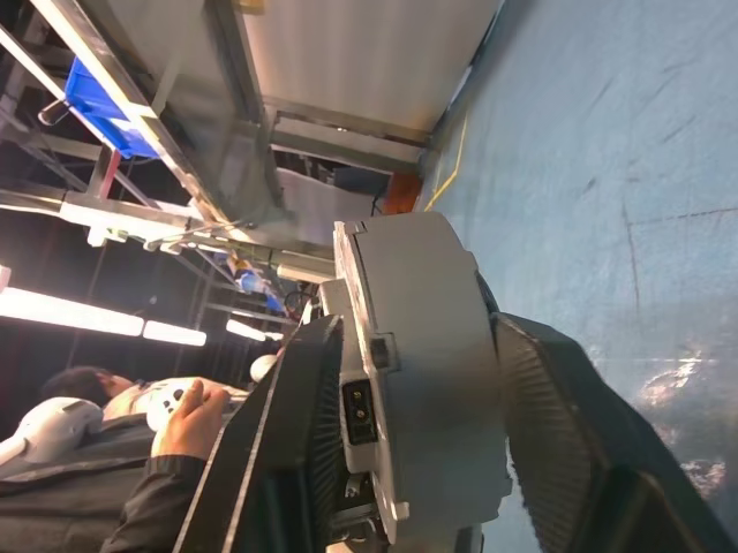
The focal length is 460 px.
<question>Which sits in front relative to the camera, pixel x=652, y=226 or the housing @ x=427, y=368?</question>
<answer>the housing @ x=427, y=368</answer>
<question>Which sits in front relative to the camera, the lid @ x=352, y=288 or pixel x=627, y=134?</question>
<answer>the lid @ x=352, y=288</answer>
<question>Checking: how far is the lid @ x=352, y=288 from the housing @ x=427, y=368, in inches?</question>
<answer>1.1 in</answer>
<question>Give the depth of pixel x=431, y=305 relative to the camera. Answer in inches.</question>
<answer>3.8 in</answer>
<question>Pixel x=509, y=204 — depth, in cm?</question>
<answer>43.9 cm</answer>
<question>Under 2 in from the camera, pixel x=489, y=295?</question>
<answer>no</answer>
